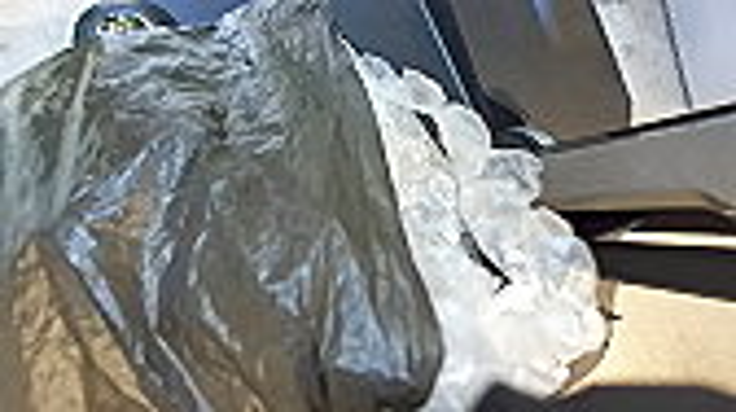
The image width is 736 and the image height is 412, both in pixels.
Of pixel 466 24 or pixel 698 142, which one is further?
pixel 466 24

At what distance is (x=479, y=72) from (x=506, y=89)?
0.128 feet

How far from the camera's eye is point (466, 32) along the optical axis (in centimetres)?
47.2

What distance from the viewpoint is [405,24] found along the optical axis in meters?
0.465

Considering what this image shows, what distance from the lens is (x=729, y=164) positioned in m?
0.163

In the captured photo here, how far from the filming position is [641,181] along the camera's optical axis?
0.197 meters

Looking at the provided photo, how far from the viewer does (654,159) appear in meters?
0.186

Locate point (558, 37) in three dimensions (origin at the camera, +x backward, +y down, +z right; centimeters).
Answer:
(-50.1, -21.4, 24.0)

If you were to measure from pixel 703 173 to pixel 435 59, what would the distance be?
13.93 inches

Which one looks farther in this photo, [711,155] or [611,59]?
[611,59]

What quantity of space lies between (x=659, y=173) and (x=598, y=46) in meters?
0.430

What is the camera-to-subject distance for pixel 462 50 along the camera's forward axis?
478 millimetres

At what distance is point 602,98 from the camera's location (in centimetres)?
54.0

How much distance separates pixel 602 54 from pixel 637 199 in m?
0.462

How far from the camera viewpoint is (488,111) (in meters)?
0.480

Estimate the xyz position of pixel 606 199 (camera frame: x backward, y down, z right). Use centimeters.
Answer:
(-18.5, -0.3, 11.1)

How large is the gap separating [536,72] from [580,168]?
0.355 metres

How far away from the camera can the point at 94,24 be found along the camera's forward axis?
0.326 meters

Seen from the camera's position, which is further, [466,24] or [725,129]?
[466,24]

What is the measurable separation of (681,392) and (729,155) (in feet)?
0.505

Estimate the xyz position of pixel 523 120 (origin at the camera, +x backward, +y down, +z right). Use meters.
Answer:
(-0.492, -0.107, 0.193)
